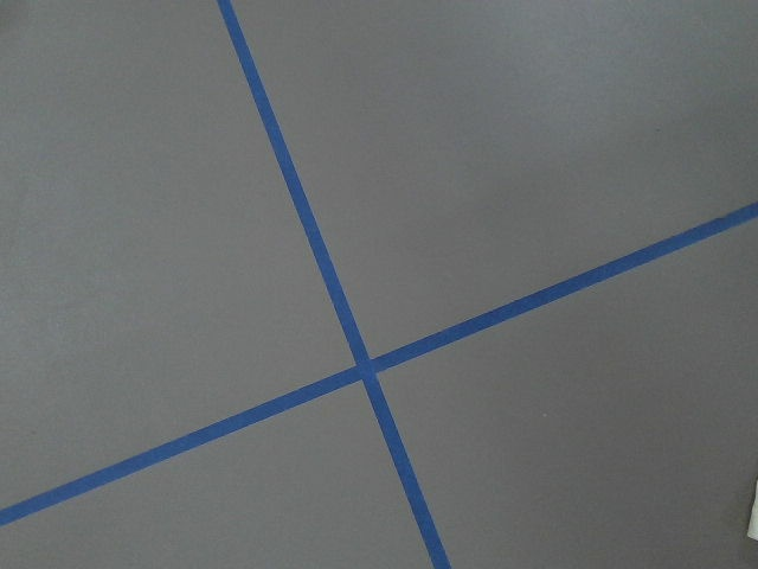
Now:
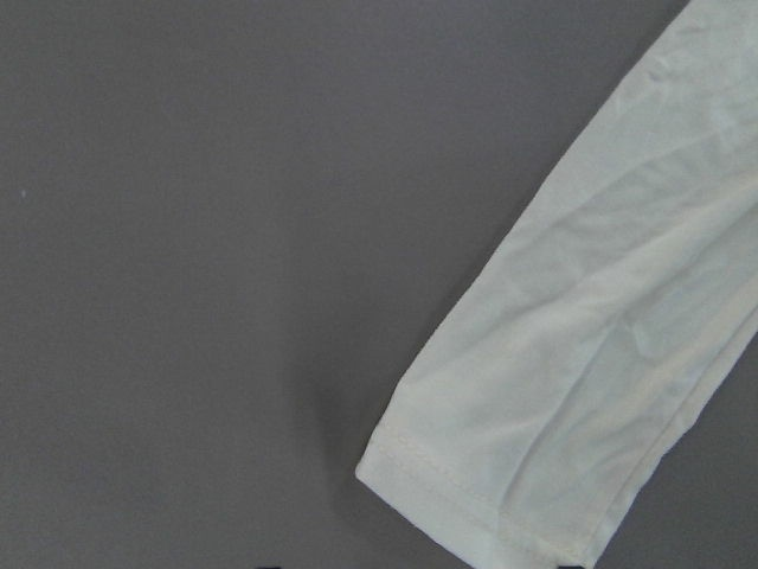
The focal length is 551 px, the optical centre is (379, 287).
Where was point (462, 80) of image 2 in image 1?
[742, 298]
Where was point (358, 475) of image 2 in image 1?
[749, 535]
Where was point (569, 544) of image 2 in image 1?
out of view
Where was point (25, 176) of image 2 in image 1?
[541, 405]
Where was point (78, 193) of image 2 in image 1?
[567, 408]
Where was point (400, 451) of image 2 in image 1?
out of view
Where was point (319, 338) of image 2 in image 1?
[704, 461]
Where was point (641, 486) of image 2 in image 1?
out of view
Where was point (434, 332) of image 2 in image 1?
out of view
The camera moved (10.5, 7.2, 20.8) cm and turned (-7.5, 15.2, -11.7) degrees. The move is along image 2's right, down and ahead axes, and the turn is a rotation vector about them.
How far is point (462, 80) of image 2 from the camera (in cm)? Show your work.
In image 1: (742, 298)
Lens distortion: small
With the camera's turn undone = (742, 298) rotated by (7.5, -15.2, 11.7) degrees = (559, 280)
Shift in y = 280 − 80 = 200 px
Pixels from centre = 280 − 287 = -7 px
Depth = (focal length × move down − pixels from centre × move ahead) / shift = (551 × 7.2 − (-7) × 20.8) / 200 = (3967.2 − (-145.6)) / 200 = 4112.8 / 200 = 20.6 cm
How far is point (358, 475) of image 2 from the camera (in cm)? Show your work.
In image 1: (749, 535)
Lens distortion: small
With the camera's turn undone = (749, 535) rotated by (7.5, -15.2, 11.7) degrees = (514, 475)
Shift in x = 514 − 358 = 156 px
Pixels from centre = 514 − 379 = 135 px
Depth = (focal length × move right − pixels from centre × move ahead) / shift = (551 × 10.5 − 135 × 20.8) / 156 = (5785.5 − 2808) / 156 = 2977.5 / 156 = 19.1 cm
